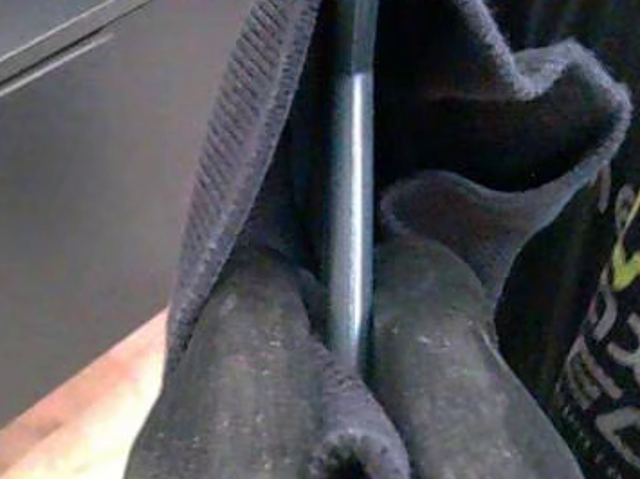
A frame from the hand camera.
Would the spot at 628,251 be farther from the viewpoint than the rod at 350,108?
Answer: Yes
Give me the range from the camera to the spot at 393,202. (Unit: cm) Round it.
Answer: 10 cm
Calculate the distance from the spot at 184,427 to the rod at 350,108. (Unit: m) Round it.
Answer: 0.04 m
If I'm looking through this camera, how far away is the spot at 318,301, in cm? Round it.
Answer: 8 cm
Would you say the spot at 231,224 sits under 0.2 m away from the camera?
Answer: Yes
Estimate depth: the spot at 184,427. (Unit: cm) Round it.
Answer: 6 cm
